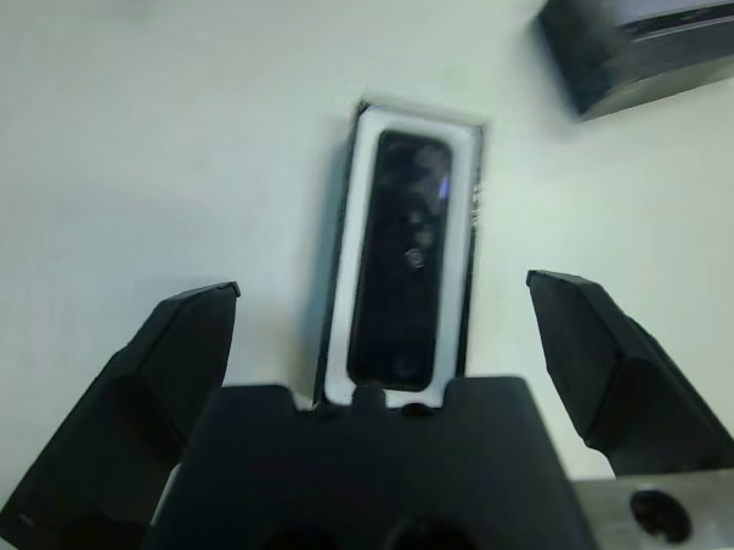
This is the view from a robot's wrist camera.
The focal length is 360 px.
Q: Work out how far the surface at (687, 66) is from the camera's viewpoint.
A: 14.3 centimeters.
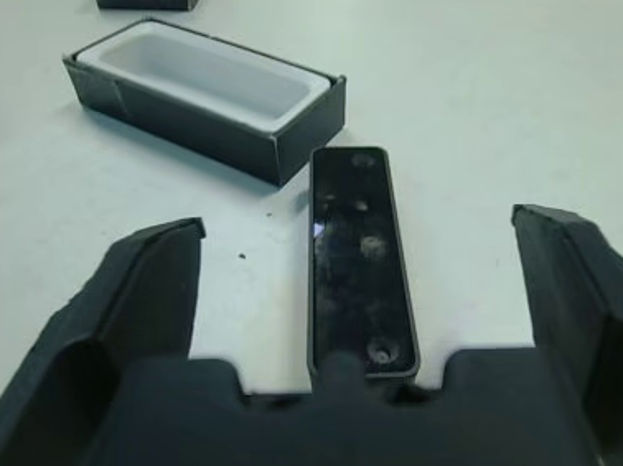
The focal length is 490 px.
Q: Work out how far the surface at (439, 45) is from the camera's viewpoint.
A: 25.7 centimeters.
